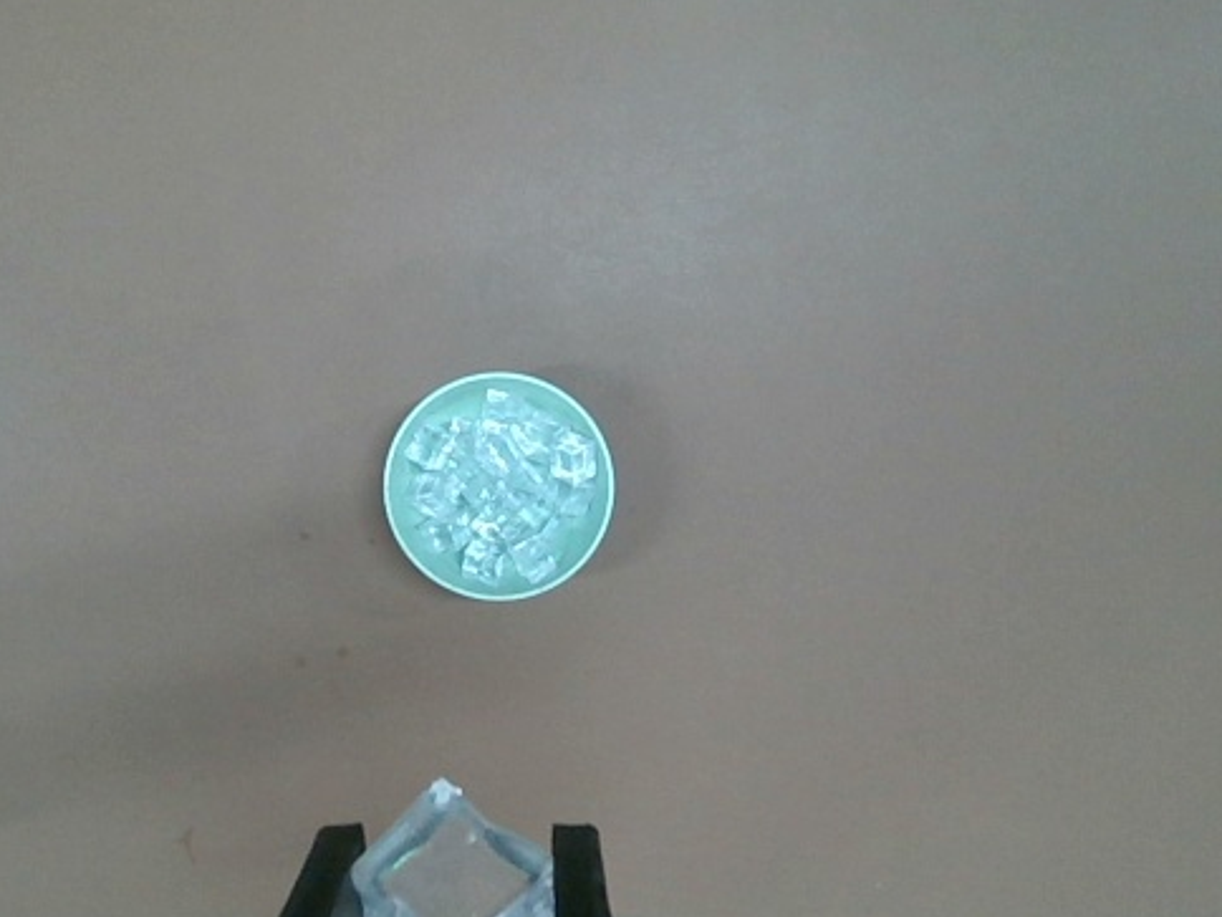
| the pale green bowl width across | 13.5 cm |
| sensor-to-pale green bowl distance | 58.8 cm |
